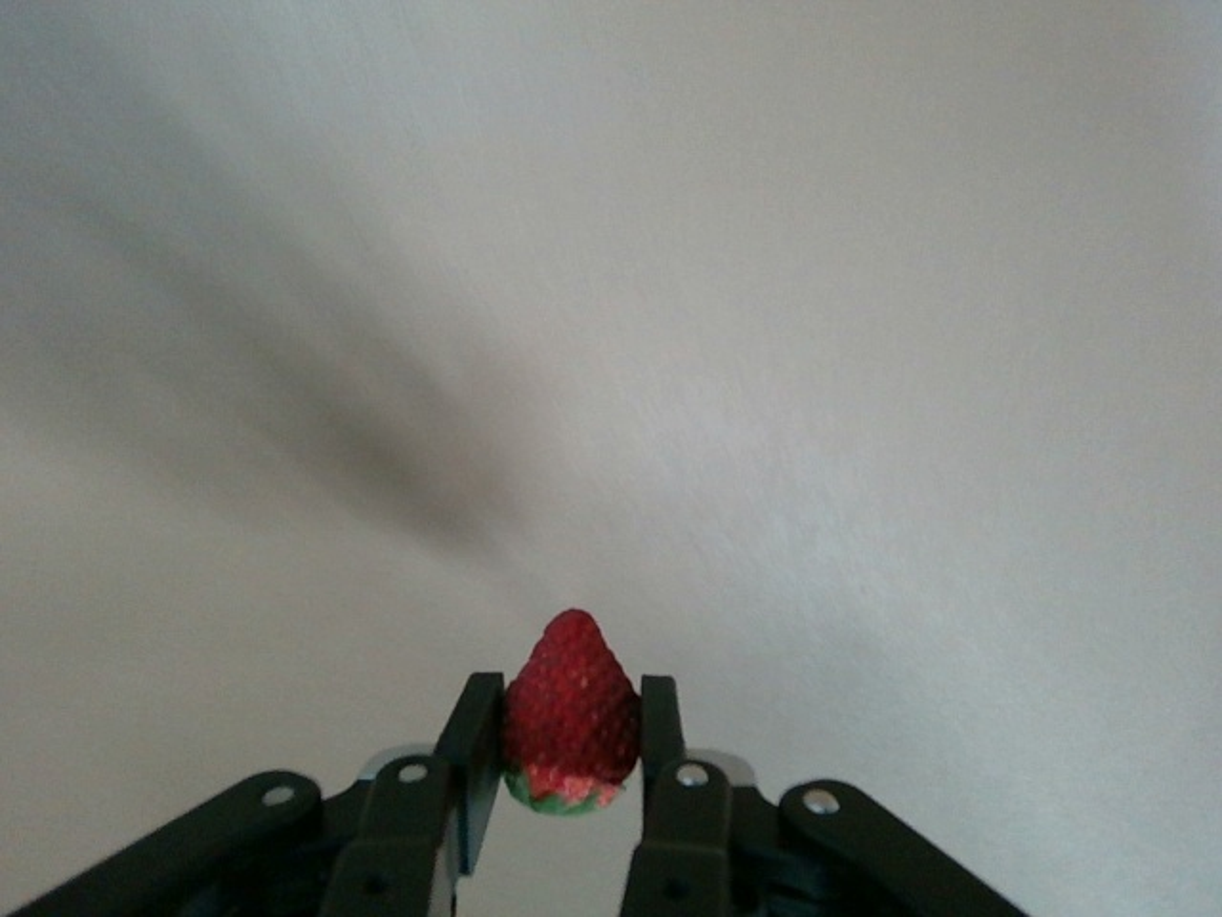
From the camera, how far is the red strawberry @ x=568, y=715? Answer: 139 mm from the camera.
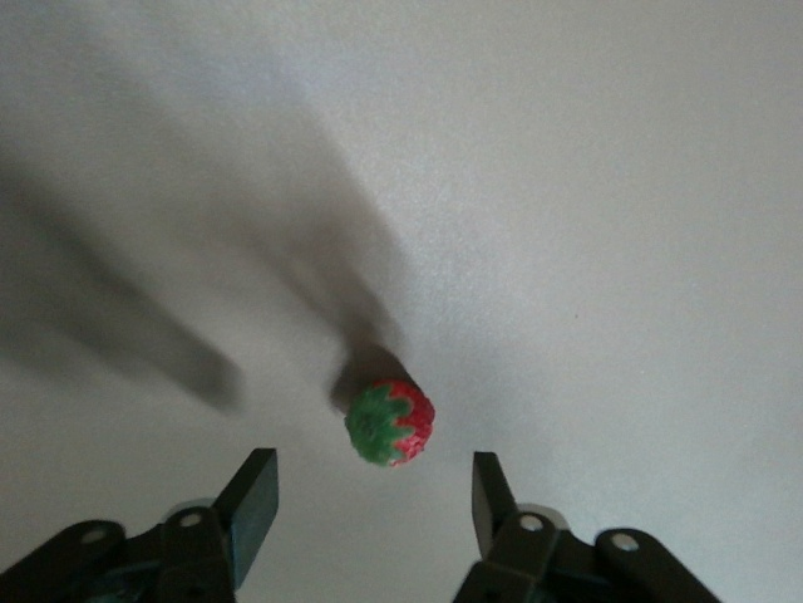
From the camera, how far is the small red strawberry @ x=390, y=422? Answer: 170 mm from the camera.
